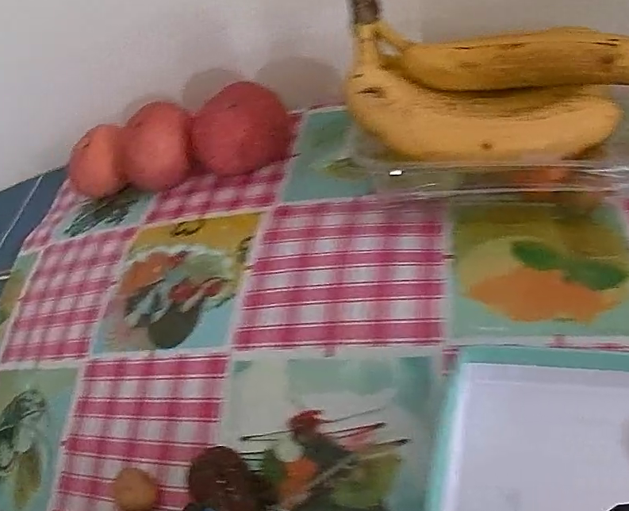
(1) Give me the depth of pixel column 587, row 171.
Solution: 23.6 centimetres
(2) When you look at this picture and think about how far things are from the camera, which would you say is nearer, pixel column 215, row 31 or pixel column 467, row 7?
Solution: pixel column 467, row 7
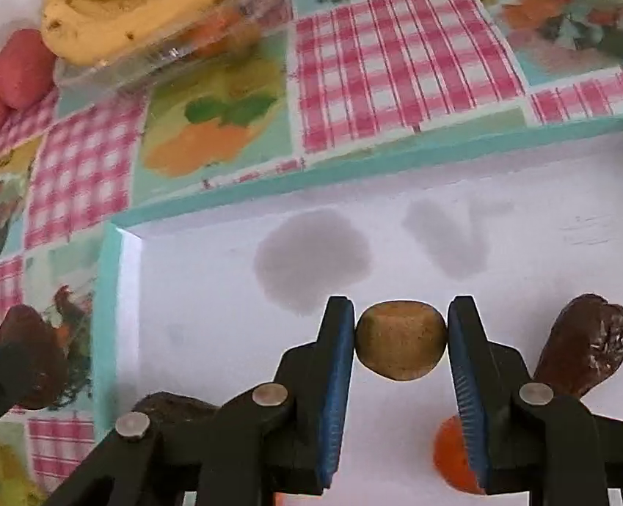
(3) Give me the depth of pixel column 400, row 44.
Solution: 24.3 centimetres
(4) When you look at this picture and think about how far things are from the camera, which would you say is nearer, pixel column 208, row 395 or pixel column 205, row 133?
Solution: pixel column 208, row 395
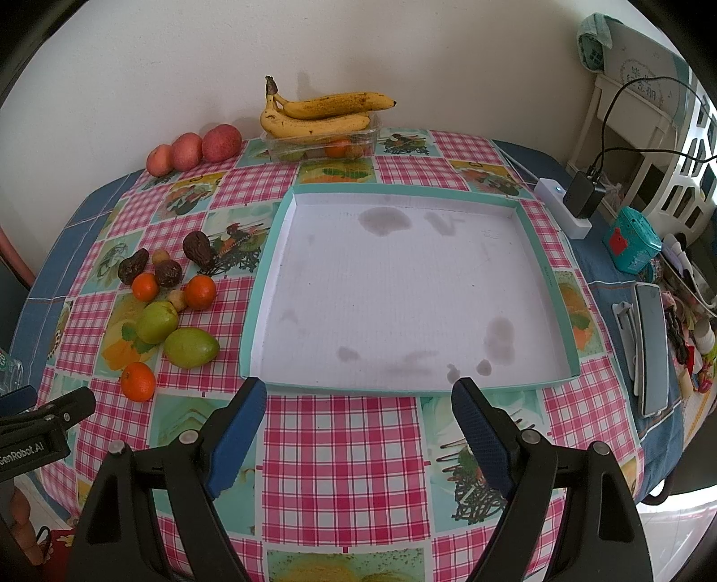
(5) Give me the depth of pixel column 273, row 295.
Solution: 25.5 centimetres
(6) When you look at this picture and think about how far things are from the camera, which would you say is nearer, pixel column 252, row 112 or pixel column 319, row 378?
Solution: pixel column 319, row 378
